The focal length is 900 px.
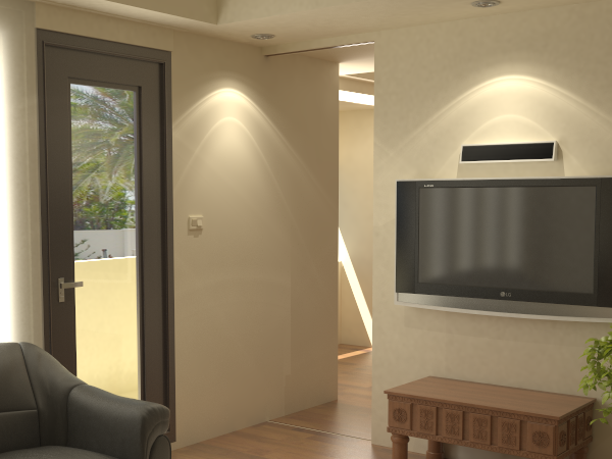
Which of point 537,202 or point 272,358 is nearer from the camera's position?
point 537,202

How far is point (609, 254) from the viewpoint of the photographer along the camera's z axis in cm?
476

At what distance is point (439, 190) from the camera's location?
5.33 meters

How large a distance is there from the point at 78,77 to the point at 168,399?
2018 mm

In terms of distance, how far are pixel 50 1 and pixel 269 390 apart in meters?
3.05

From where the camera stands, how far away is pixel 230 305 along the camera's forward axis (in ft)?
19.7

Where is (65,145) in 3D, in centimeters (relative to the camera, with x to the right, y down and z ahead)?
(-131, -46, 491)

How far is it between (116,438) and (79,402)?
31 cm

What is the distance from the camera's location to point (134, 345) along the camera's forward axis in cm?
538

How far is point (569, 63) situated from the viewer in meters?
4.98

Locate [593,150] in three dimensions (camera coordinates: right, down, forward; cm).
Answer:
(152, -42, 492)

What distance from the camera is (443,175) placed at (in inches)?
214

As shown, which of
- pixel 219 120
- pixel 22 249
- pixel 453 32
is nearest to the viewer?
pixel 22 249

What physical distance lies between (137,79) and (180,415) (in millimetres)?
2091

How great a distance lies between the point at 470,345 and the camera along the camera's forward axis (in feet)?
17.6

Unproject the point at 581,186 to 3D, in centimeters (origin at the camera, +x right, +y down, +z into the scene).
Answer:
(145, -22, 484)

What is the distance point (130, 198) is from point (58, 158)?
59cm

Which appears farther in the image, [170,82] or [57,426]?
[170,82]

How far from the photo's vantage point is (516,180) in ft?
16.6

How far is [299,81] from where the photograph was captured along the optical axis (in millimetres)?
6582

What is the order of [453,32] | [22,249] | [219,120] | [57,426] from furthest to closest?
[219,120] → [453,32] → [22,249] → [57,426]

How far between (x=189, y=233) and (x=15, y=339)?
1.43 m
